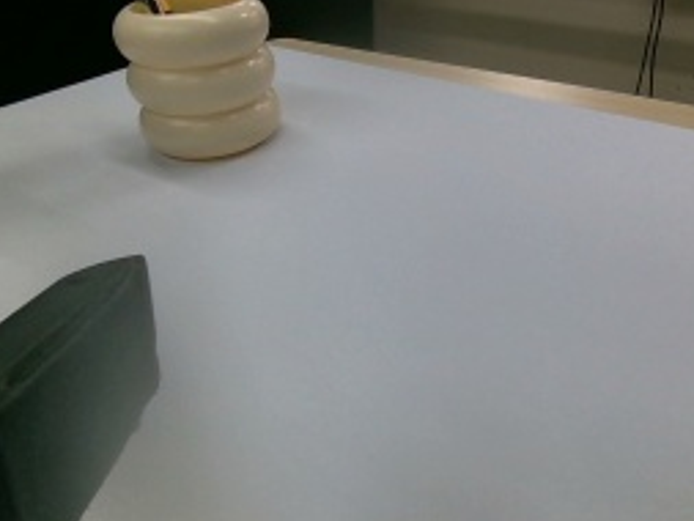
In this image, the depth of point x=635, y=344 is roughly 23.8 cm.
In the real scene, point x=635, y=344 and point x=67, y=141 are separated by 43.4 cm, point to point.
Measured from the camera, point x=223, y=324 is 27.5 cm away.
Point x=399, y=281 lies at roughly 28.9 cm from the camera.
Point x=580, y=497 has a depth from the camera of 18.7 cm.
